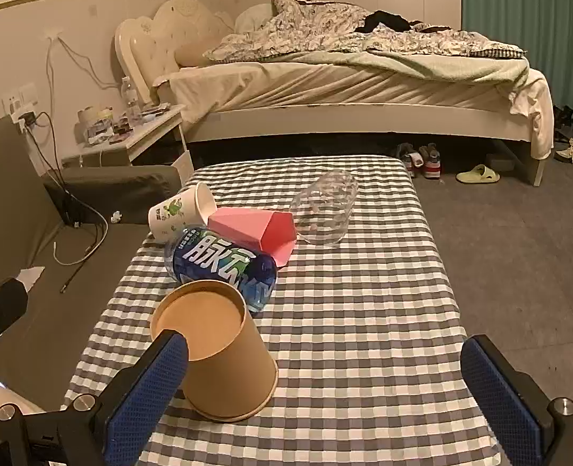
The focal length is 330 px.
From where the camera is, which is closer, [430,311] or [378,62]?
[430,311]

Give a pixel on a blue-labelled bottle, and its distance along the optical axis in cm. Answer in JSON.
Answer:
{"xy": [220, 263], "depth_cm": 29.5}

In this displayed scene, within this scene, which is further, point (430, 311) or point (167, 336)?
point (430, 311)

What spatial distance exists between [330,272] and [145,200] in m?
0.697

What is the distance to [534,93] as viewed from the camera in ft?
3.529

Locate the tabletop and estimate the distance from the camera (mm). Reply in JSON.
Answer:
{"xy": [353, 415], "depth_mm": 223}

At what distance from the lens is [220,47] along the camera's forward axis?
4.906 feet

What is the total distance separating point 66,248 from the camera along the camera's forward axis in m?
0.835

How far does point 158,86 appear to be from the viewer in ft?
4.742

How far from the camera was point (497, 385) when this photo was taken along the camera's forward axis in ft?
0.226

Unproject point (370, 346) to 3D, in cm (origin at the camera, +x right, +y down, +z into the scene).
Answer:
(7.3, 10.1, 27.2)

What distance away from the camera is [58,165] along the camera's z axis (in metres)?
1.078

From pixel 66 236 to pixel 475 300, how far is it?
131.7 centimetres

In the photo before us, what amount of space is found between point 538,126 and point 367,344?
151.3cm

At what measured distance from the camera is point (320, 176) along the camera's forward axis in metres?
0.537

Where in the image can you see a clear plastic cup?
(326,207)

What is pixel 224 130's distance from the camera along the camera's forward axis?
1500 mm

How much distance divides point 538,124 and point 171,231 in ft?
5.158

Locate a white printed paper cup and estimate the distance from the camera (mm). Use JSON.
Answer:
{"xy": [180, 211], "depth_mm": 395}

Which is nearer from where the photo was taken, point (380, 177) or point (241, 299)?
point (241, 299)

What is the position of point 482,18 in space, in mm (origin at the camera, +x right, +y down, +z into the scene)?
(1615, -1884, 2002)

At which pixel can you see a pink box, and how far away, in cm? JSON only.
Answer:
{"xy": [254, 229], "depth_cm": 34.2}
